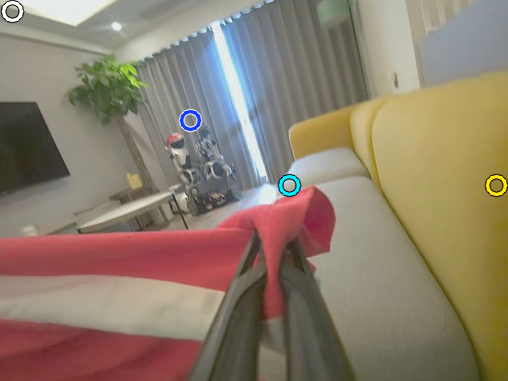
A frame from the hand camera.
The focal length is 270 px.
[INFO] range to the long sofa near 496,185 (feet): 1
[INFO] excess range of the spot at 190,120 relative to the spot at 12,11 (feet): 5
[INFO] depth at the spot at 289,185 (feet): 6
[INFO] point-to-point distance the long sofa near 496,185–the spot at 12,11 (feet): 12
